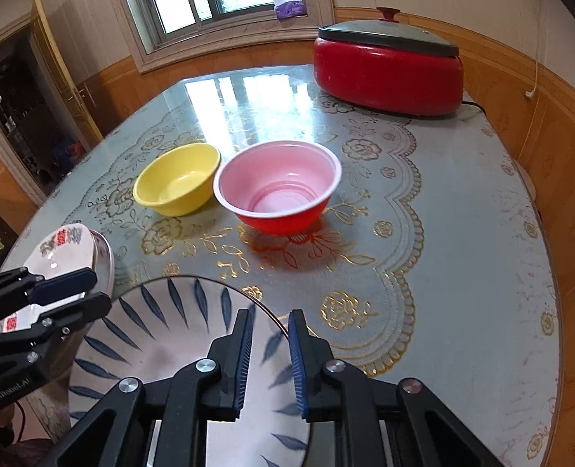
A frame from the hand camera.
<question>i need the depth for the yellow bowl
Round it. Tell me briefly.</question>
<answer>0.33 m or so.</answer>
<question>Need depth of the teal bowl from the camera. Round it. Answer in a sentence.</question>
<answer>I can't tell, because I don't see any teal bowl.</answer>
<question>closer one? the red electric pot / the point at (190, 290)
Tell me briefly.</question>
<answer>The point at (190, 290), by the look of it.</answer>
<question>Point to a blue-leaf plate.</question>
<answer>(175, 345)</answer>
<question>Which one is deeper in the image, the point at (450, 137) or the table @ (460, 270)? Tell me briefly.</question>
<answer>The point at (450, 137).</answer>
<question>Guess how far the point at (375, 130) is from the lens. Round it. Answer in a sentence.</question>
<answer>That's 0.37 m.</answer>
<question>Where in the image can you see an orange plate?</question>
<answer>No orange plate in view, so I can't say.</answer>
